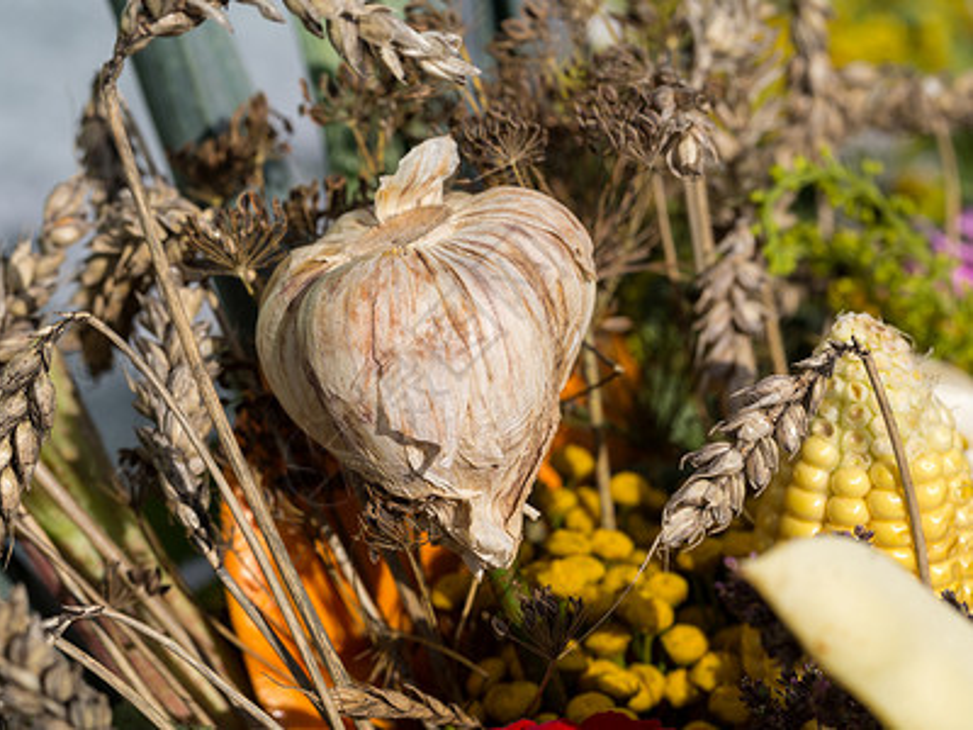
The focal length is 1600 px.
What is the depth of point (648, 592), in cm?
34.6
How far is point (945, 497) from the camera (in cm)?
30.7
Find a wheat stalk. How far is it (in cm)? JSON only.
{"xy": [745, 451], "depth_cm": 27.6}
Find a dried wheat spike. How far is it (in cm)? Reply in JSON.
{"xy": [166, 427], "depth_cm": 30.9}
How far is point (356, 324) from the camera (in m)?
0.276
